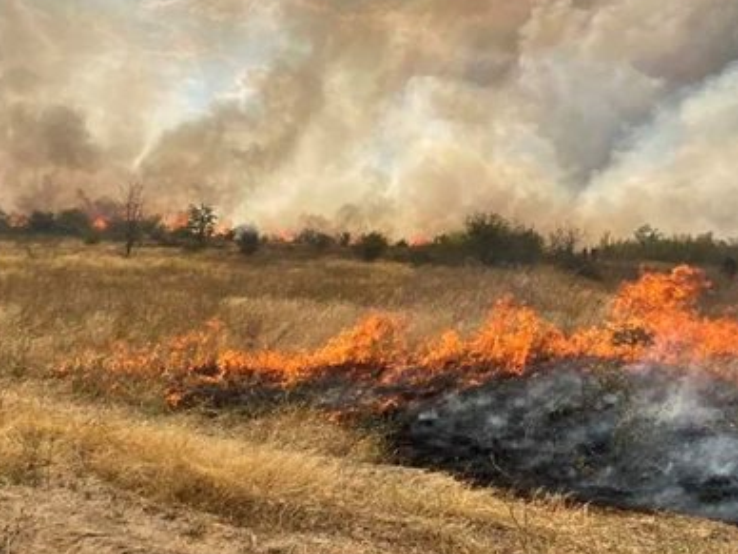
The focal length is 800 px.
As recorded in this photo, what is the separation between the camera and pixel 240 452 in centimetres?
997

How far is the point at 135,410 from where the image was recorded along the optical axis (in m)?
13.4

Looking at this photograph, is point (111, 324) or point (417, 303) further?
point (417, 303)

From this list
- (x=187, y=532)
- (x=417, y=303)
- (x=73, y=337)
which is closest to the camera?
(x=187, y=532)

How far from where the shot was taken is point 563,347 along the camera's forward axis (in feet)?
48.6

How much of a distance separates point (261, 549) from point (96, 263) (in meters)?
32.5

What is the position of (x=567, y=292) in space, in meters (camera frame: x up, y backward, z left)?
(-0.48, -24.66, -6.20)

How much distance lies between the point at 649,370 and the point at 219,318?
10605 mm

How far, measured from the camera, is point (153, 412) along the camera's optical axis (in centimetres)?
1336

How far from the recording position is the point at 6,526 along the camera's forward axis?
7.02 m

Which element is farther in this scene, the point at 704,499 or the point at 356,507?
the point at 704,499

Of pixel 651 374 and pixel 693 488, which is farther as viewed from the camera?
pixel 651 374

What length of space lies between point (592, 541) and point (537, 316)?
37.8 feet

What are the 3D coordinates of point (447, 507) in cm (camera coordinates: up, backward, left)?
(-247, -859, -85)

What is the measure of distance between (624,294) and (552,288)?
5.90 m

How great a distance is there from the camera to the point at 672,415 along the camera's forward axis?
11905 millimetres

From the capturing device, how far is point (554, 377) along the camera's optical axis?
13.4 meters

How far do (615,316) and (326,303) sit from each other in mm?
8268

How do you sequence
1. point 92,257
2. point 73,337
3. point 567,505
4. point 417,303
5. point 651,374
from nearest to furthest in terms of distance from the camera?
point 567,505 < point 651,374 < point 73,337 < point 417,303 < point 92,257

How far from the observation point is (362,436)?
12.4 m

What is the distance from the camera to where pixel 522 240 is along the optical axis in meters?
43.9

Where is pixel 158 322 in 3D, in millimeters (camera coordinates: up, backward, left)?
(-1091, -19243, 5021)

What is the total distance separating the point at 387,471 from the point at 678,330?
6748 millimetres
